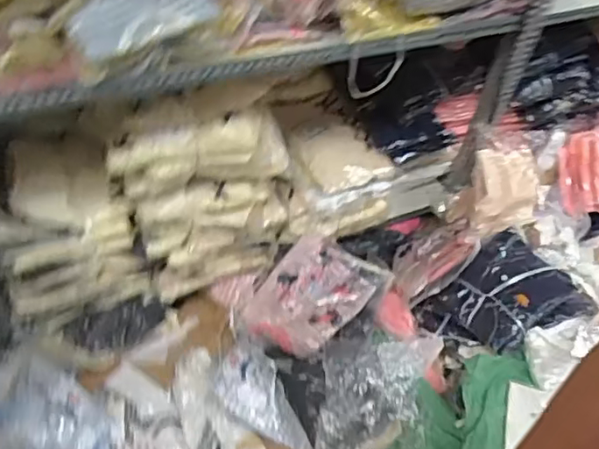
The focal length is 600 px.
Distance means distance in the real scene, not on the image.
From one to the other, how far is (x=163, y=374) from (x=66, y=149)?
0.613 metres

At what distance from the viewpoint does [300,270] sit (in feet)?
5.139

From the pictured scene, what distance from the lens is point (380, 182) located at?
1.648 meters

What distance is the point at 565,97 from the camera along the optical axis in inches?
72.70

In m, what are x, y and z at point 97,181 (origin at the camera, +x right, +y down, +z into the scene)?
(-0.490, -0.103, 1.466)

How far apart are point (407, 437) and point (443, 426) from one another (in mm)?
84

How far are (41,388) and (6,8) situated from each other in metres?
0.808

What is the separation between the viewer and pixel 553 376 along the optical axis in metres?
1.352

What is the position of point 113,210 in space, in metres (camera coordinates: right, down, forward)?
(-0.434, -0.032, 1.410)

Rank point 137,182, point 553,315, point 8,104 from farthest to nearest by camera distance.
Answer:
1. point 553,315
2. point 137,182
3. point 8,104

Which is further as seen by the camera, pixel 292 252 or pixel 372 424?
pixel 292 252

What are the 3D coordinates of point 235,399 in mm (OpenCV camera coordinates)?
(-150, 408, 1413)

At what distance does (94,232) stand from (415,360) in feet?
2.638

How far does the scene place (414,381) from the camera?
4.593ft

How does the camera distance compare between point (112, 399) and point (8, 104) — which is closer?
point (8, 104)

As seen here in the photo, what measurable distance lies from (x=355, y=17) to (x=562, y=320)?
866mm

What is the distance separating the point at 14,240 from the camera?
4.306ft

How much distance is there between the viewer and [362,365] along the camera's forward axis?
141.1 centimetres

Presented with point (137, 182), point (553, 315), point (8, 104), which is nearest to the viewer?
point (8, 104)

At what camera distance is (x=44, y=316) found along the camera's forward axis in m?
1.448

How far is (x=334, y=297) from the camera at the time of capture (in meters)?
1.580

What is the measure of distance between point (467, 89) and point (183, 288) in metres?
0.966

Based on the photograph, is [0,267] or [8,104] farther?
[0,267]
